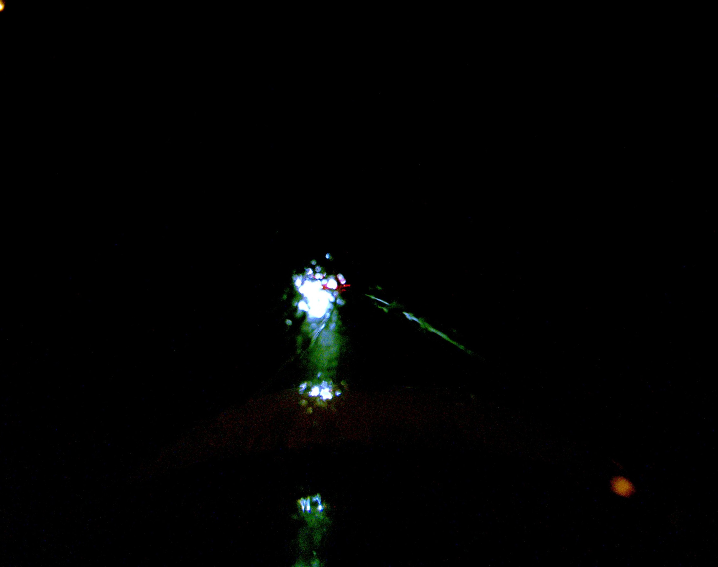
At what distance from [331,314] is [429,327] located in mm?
6331

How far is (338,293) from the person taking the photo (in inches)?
1955

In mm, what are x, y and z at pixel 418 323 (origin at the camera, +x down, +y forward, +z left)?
(1579, 10256, -2075)

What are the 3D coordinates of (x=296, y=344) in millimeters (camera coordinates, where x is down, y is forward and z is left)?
(1579, 6880, 1737)

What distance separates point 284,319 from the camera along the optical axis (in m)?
12.1

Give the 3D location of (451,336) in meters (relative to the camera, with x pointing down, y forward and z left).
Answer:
(1.47, 7.34, -2.40)

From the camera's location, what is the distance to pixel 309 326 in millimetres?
10211

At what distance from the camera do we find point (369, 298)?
2794 cm

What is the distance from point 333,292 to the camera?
49.7 m

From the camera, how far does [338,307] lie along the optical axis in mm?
17830

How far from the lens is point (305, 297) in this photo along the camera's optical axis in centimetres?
3272

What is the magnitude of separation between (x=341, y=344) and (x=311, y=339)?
3.49 ft

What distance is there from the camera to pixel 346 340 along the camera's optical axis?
750cm

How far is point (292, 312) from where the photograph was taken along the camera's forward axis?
1517 cm
